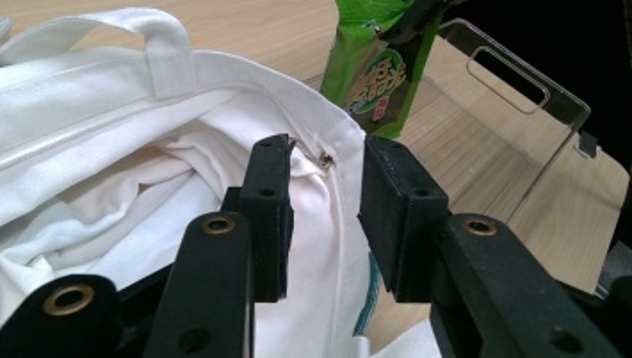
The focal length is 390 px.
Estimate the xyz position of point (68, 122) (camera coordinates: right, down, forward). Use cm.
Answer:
(-12.8, -2.9, 19.2)

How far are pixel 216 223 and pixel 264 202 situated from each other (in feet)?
0.035

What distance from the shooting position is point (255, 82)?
0.737 feet

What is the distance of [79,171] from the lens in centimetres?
19.9

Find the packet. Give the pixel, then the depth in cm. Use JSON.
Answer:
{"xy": [372, 81], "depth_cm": 26.2}

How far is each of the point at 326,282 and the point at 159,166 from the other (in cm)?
13.3

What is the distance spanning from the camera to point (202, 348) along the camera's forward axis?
5.2 centimetres

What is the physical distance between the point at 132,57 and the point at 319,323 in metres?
0.171

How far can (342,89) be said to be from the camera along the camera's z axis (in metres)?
0.238

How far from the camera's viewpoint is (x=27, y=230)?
0.198 m

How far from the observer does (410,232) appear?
8.3cm

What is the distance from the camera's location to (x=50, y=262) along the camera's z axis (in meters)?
0.195

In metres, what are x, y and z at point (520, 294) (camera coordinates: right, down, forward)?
(0.031, 0.017, 0.060)

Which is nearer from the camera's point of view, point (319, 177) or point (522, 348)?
point (522, 348)

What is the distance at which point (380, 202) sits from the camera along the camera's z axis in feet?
0.315

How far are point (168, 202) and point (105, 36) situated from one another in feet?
0.650

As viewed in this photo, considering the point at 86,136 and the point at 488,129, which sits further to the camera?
the point at 488,129

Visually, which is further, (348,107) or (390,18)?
(348,107)

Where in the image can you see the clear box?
(492, 134)
